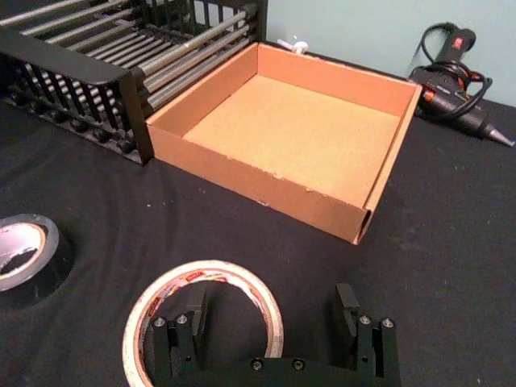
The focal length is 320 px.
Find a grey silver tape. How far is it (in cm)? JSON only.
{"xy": [36, 262], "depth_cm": 19.5}
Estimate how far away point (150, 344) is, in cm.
18.8
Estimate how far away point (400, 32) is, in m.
0.405
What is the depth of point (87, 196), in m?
0.265
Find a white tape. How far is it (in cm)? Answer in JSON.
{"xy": [201, 270], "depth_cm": 21.5}
